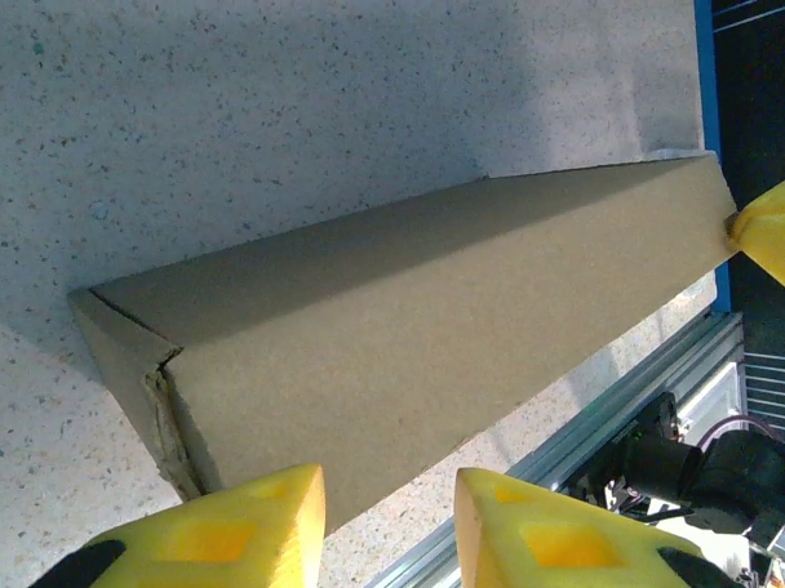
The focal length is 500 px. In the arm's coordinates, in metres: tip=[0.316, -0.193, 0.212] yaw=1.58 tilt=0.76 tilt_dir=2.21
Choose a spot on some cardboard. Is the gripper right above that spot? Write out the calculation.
Cardboard: pixel (358, 342)
Going straight down, the gripper lands at: (304, 446)
Gap right in the image ~ 0.017 m
Gap up in the image ~ 0.023 m
Image right, in the arm's axes = (cos(yaw), sin(yaw)) = (cos(1.58), sin(1.58)) = (-0.009, 1.000)
Image up, in the arm's axes = (-sin(yaw), cos(yaw)) = (-1.000, -0.009)
Move = gap right * image right + gap up * image up = 0.017 * (-0.009, 1.000) + 0.023 * (-1.000, -0.009) = (-0.023, 0.017) m
New position = tip + move = (0.316, -0.193) + (-0.023, 0.017) = (0.293, -0.176) m
Length of the move = sqrt((-0.023)**2 + 0.017**2) = 0.029 m
Lined up (within 0.02 m)? 0.029 >= 0.02, so no
